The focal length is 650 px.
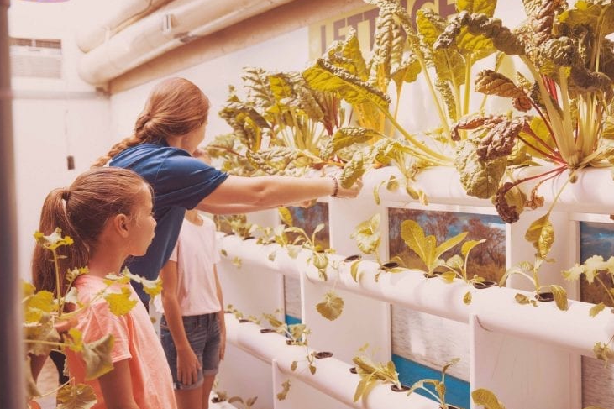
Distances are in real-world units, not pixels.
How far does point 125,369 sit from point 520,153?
1014mm

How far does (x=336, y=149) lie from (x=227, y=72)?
1834mm

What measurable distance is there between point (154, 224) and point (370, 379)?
848 millimetres

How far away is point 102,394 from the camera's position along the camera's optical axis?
1.37 metres

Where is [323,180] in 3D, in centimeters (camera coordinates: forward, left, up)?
(203, -5, 7)

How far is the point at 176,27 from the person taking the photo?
143 inches

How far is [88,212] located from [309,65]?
2.31 feet

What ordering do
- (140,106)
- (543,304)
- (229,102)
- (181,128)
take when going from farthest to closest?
(140,106) → (229,102) → (181,128) → (543,304)

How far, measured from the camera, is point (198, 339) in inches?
103

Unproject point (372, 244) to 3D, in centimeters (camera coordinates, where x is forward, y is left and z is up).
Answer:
(189, -19, -12)

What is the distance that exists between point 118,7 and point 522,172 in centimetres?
354

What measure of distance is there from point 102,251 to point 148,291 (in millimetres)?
507

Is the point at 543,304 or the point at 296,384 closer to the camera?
the point at 543,304

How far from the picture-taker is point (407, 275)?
188 cm

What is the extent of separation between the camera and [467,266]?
2261 mm

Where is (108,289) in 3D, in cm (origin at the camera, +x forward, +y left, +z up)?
(147, 45, -19)

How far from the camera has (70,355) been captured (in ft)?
4.53

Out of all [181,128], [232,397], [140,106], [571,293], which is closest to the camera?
[571,293]

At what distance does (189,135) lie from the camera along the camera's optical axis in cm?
222

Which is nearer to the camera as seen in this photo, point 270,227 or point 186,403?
point 186,403

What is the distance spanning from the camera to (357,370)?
2087 millimetres

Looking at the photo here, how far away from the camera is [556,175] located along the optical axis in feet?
4.79

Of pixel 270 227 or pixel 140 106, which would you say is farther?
pixel 140 106
